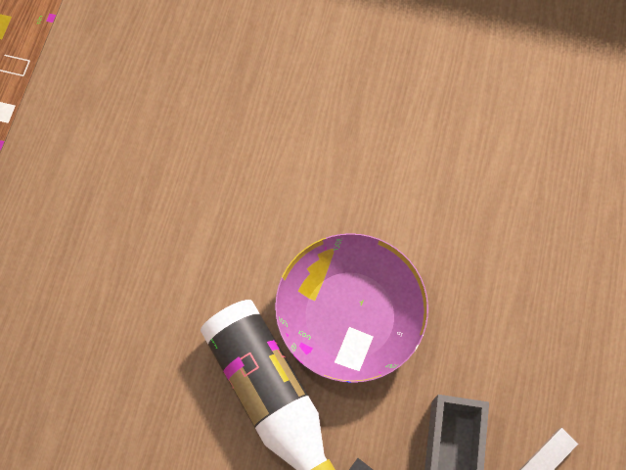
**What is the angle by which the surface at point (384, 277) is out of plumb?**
47 deg

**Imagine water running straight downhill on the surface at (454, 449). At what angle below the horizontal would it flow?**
0 deg

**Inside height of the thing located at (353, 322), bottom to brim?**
36 mm

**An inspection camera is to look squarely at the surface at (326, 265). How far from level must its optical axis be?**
45 deg

